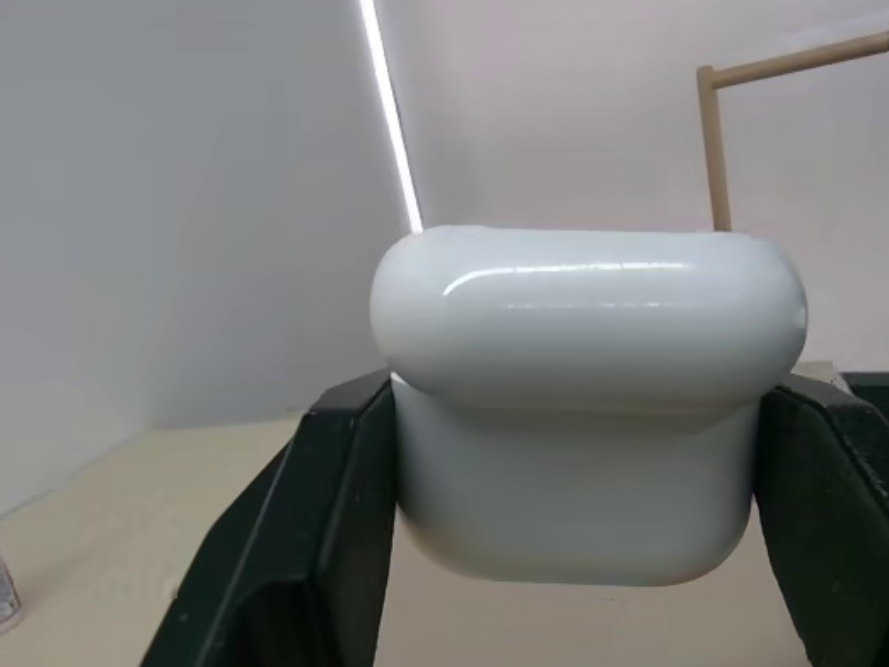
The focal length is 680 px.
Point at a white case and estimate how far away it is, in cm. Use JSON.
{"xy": [589, 401], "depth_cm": 7.8}
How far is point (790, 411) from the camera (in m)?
0.080
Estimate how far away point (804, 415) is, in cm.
7.7
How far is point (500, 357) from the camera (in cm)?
7.5
